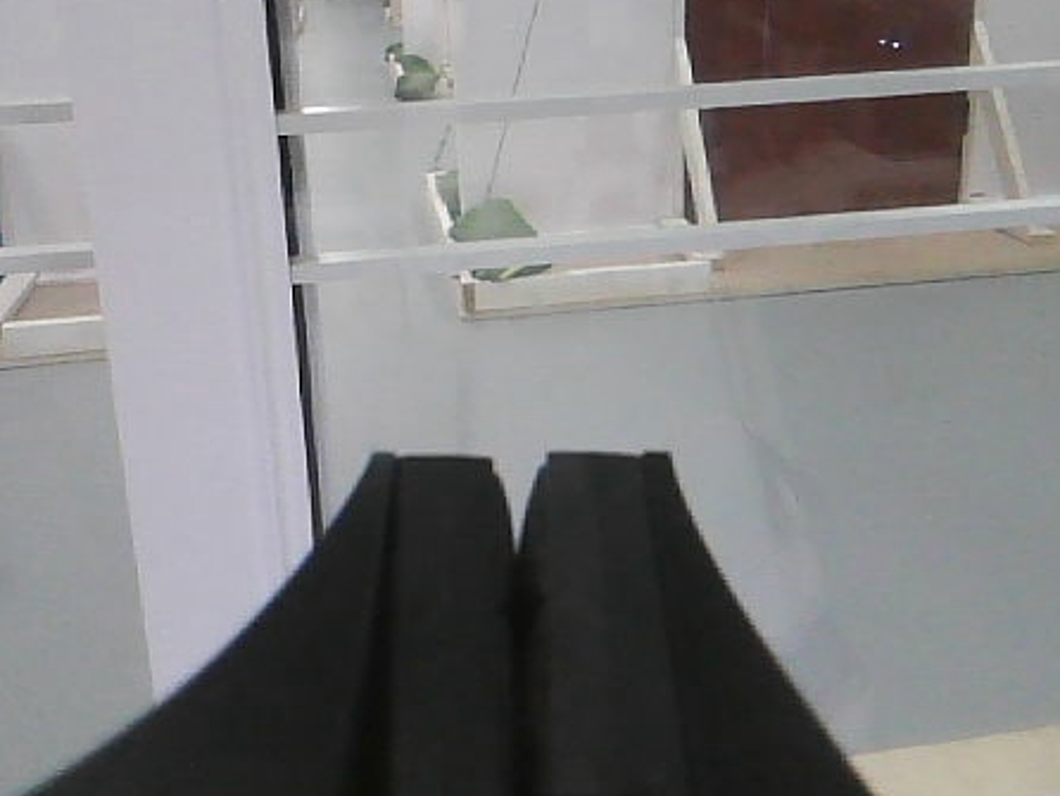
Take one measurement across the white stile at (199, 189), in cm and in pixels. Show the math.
True span ~ 7.8 cm
Edges: (89, 206), (279, 178)
Span in pixels = sqrt((279 - 89)**2 + (206 - 178)**2) = 192 px
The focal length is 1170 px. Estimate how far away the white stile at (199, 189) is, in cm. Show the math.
Depth = focal length * true span / span in pixels = 1170 * 7.8 / 192 = 47.5 cm
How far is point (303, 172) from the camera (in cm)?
51.0
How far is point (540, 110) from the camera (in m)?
0.53
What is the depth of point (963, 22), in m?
0.52
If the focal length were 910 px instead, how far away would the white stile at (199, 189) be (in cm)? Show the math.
Depth = focal length * true span / span in pixels = 910 * 7.8 / 192 = 37.0 cm
